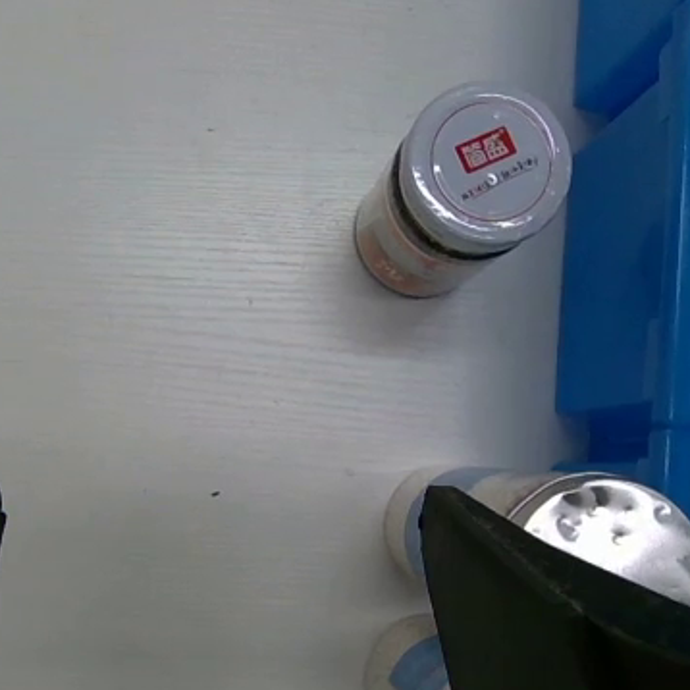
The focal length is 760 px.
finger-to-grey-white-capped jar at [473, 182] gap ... 18 centimetres
